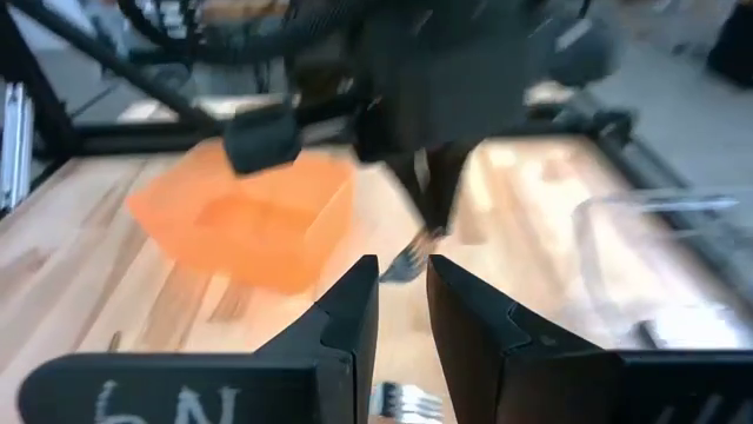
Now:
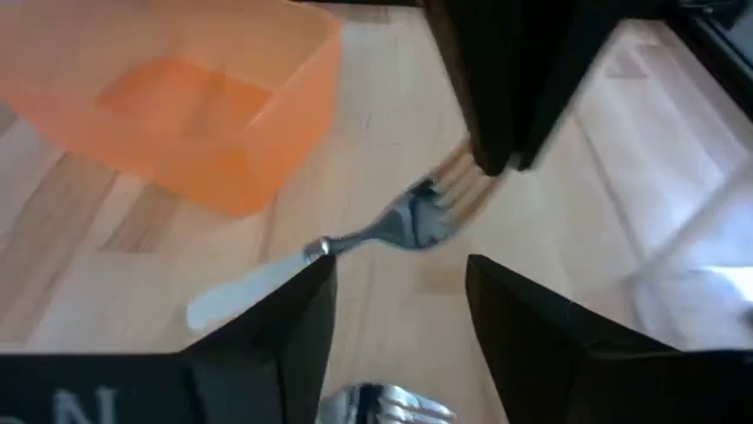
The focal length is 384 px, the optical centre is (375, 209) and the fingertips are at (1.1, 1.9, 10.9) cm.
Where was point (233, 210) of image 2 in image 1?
[290, 289]
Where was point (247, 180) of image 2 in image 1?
[302, 269]
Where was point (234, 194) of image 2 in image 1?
[293, 278]
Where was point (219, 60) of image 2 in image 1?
[268, 195]
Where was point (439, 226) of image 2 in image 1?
[414, 271]
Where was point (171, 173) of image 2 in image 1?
[248, 268]
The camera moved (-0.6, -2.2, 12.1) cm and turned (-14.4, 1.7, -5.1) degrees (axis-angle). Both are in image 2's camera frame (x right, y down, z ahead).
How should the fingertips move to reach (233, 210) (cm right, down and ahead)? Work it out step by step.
Same point in image 1: (290, 289)
Lens distortion: small
With the camera's turn undone = (290, 289) rotated by (14.4, -1.7, 5.1) degrees = (277, 183)
Parallax in x = 277 - 233 = 44 px
Pixels from centre = 277 - 375 = -98 px
Depth = (focal length × move right - pixels from centre × move ahead) / parallax = (384 × (-0.6) - (-98) × 12.1) / 44 = (-230.4 - (-1185.8)) / 44 = 955.4 / 44 = 21.7 cm
Right of the camera = (x - centre x) × depth / focal length = (233 - 375) × 21.7 / 384 = -8.0 cm
Down from the camera = (y - centre y) × depth / focal length = (210 - 209) × 21.7 / 384 = 0.1 cm
Offset = (right, down, depth) - fingertips = (-8.0, 0.1, 21.7) - (1.1, 1.9, 10.9) = (-9.1, -1.8, 10.8) cm
If I closed now, would that point be between the fingertips? no
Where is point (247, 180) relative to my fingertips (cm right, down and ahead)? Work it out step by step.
Same point in image 1: (302, 269)
Lens distortion: small
With the camera's turn undone = (302, 269) rotated by (14.4, -1.7, 5.1) degrees = (290, 165)
Parallax in x = 290 - 247 = 43 px
Pixels from centre = 290 - 375 = -85 px
Depth = (focal length × move right - pixels from centre × move ahead) / parallax = (384 × (-0.6) - (-85) × 12.1) / 43 = (-230.4 - (-1028.5)) / 43 = 798.1 / 43 = 18.6 cm
Right of the camera = (x - centre x) × depth / focal length = (247 - 375) × 18.6 / 384 = -6.2 cm
Down from the camera = (y - centre y) × depth / focal length = (180 - 209) × 18.6 / 384 = -1.4 cm
Offset = (right, down, depth) - fingertips = (-6.2, -1.4, 18.6) - (1.1, 1.9, 10.9) = (-7.3, -3.3, 7.7) cm
If I closed now, would that point be between the fingertips? no
